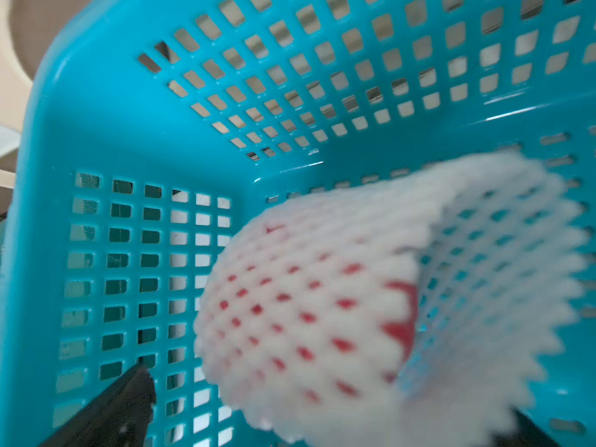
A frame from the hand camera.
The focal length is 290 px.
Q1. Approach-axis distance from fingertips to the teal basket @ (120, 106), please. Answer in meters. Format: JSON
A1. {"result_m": 0.071}

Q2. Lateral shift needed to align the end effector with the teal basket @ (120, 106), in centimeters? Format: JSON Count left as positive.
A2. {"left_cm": 7.7}

